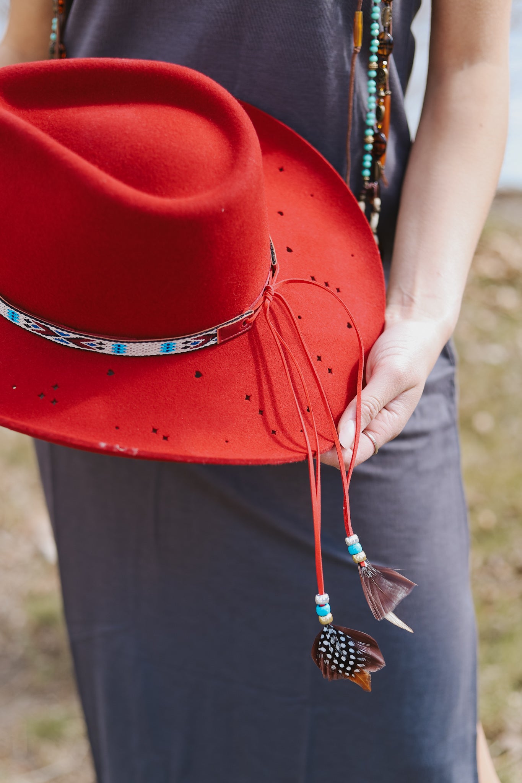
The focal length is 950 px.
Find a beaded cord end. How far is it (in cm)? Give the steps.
Location: (380, 585)
Edge pixels: (349, 535), (411, 632)
Apparent span = √((411 − 349)² + (632 − 535)²) = 115 px
True span ≈ 7.6 cm
Depth = focal length × true span / apparent span = 950 × 7.6 / 115 = 62.8 cm
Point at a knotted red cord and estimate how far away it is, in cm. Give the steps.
Location: (310, 452)
Edge pixels: (296, 279), (324, 591)
Apparent span = √((324 − 296)² + (591 − 279)²) = 313 px
True span ≈ 21.4 cm
Depth = focal length × true span / apparent span = 950 × 21.4 / 313 = 65.0 cm
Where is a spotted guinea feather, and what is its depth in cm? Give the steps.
Location: (347, 655)
Edge pixels: (315, 640), (378, 670)
Apparent span = √((378 − 315)² + (670 − 640)²) = 70 px
True span ≈ 4.5 cm
Depth = focal length × true span / apparent span = 950 × 4.5 / 70 = 61.1 cm
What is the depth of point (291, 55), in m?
0.716
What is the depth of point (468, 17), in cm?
72.1
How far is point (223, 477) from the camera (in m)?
0.802
